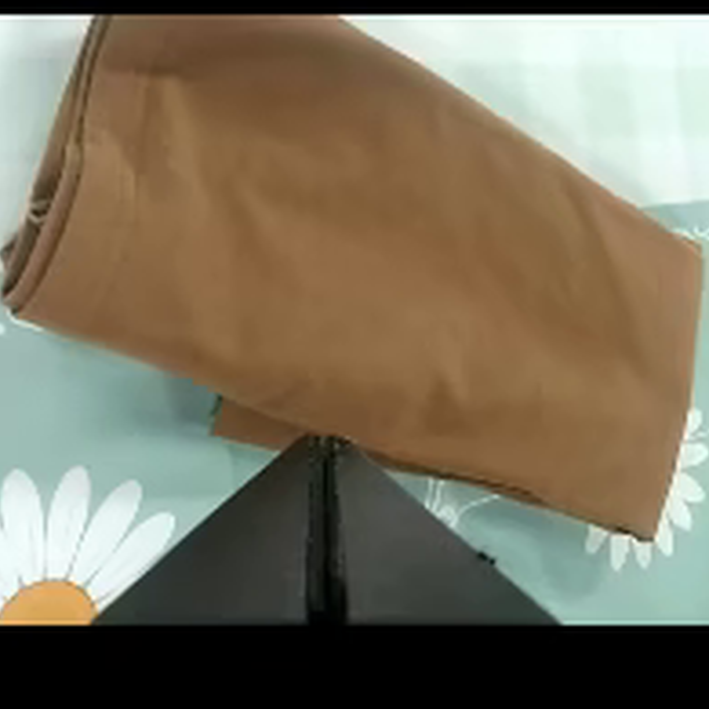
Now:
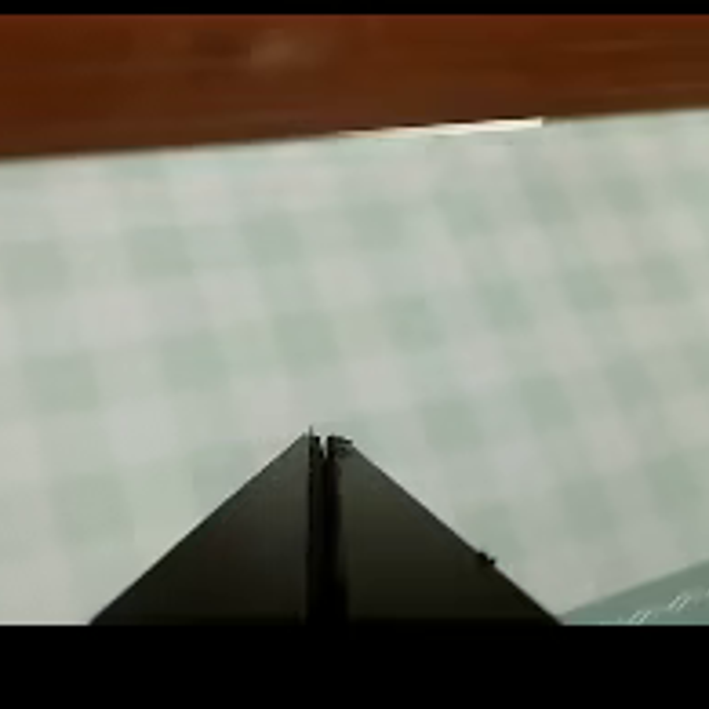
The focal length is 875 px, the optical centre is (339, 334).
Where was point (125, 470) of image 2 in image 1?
out of view
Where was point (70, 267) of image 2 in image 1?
out of view
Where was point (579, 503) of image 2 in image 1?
[592, 83]
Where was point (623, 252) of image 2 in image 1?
out of view
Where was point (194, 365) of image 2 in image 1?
out of view
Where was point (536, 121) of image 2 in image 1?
out of view
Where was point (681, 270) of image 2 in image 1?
out of view
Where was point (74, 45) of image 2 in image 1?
out of view
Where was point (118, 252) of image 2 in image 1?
out of view
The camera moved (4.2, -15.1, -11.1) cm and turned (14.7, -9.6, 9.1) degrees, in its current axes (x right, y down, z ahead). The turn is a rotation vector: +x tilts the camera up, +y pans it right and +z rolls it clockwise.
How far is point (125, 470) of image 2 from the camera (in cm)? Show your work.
Match in image 1: out of view, so can't triangulate
Depth by eye ≈ 48.6 cm
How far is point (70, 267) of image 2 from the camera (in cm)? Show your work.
Match in image 1: out of view, so can't triangulate
Depth by eye ≈ 51.9 cm
